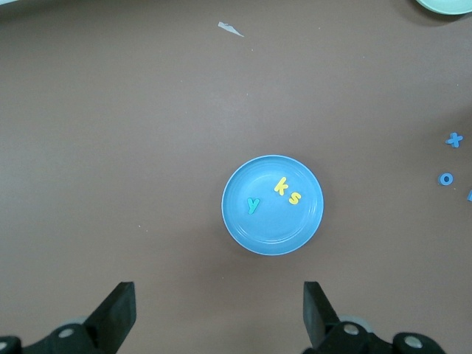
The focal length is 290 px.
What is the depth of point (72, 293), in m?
0.594
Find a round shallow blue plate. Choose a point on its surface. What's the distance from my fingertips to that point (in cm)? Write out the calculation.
Where the fingertips would meet: pixel (220, 288), depth ≈ 16.4 cm
Round shallow blue plate: pixel (273, 203), depth ≈ 57.0 cm
Forward = object depth − fingertip depth = 57.0 − 16.4 = 40.6 cm
Right of the fingertips ≈ 8.0 cm
Down from the fingertips ≈ -1.7 cm
Distance = √(forward² + right² + down²) = √(40.6² + 8.0² + (-1.7)²) = 41.4 cm
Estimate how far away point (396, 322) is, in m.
0.598
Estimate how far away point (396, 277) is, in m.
0.589
